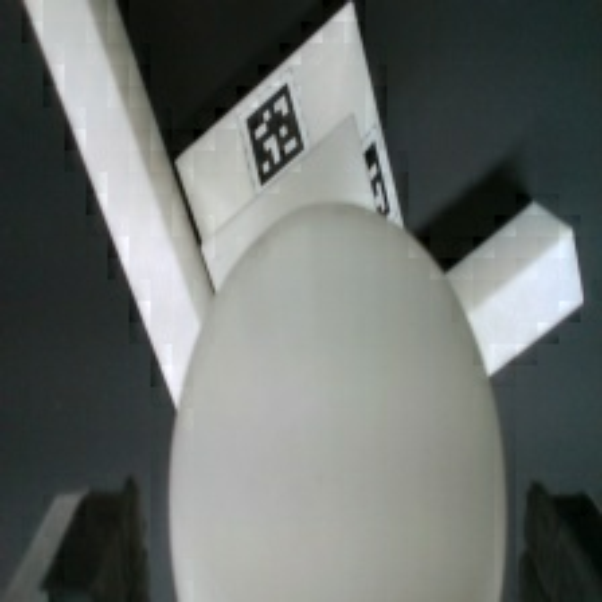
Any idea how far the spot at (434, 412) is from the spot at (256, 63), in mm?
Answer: 141
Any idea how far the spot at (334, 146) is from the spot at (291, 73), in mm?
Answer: 55
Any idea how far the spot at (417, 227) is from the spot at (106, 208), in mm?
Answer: 140
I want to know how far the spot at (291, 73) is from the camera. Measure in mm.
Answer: 184
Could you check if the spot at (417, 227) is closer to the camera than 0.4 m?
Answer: Yes.
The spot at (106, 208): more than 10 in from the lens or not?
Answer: No.
